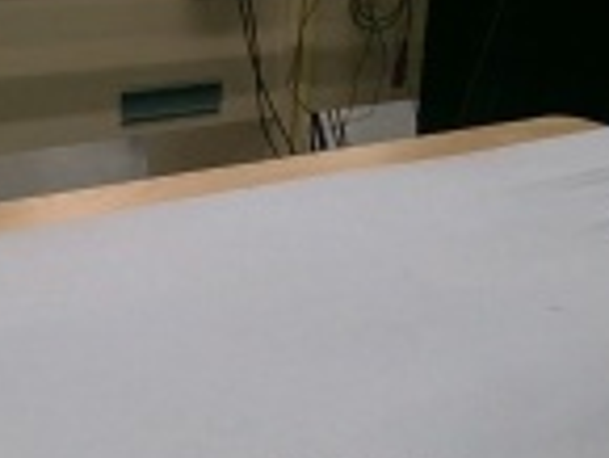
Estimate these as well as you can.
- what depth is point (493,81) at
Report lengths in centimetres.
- Estimated at 167.8 cm.
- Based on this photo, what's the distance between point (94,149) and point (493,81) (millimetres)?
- I'd say 752 mm.
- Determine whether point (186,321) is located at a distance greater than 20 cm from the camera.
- Yes.
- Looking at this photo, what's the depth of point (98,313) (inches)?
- I'd estimate 15.1 in.
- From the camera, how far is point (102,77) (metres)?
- Point (102,77) sits about 1.595 m away.
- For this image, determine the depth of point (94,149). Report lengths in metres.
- 1.799 m, roughly.
